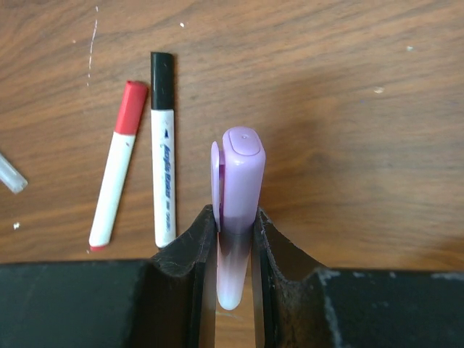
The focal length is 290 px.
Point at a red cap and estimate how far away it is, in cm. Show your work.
Position in the image: (134, 96)
Opposite edges: (124, 134), (138, 82)
Apparent size = sqrt((138 - 124)^2 + (134 - 82)^2) = 54 px
Actual size: about 3.1 cm
Depth = focal length * actual size / apparent size = 290 * 3.1 / 54 = 16.6 cm
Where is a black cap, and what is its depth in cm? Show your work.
Position in the image: (162, 61)
Opposite edges: (162, 52), (162, 109)
Apparent size = 109 - 52 = 57 px
Actual size: about 3.0 cm
Depth = focal length * actual size / apparent size = 290 * 3.0 / 57 = 15.3 cm
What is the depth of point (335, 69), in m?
0.14
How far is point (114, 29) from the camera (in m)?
0.16
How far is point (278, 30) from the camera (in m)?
0.14
